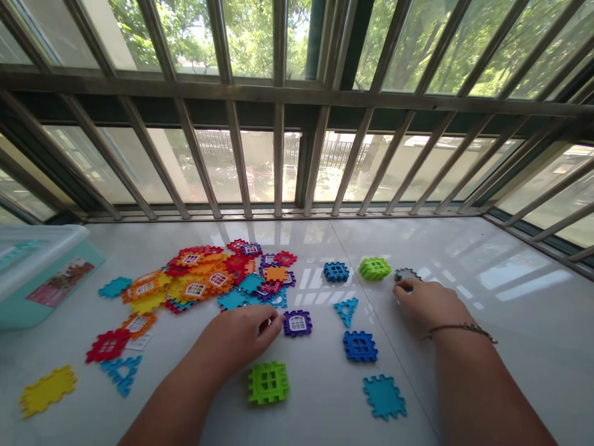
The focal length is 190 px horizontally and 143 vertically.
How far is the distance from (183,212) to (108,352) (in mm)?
440

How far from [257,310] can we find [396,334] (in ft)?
0.91

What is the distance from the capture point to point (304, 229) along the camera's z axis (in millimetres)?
888

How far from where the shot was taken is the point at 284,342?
334 mm

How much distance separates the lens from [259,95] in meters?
0.38

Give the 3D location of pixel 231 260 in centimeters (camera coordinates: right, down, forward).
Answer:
(-16.6, 12.5, 47.9)

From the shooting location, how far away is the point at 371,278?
1.480 feet

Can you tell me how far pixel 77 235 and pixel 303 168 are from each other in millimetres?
566

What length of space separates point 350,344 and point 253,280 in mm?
241

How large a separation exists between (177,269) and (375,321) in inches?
17.48

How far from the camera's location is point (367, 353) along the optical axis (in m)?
0.32

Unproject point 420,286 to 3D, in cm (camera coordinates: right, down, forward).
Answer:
(23.4, 15.9, 36.6)

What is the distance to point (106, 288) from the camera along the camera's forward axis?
397 millimetres

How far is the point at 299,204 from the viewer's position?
2.268ft

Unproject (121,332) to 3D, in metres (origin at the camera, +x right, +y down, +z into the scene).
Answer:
(-0.312, 0.257, 0.326)

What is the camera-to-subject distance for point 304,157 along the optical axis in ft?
1.83

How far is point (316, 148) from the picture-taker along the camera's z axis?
0.48 m

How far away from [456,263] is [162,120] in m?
1.42
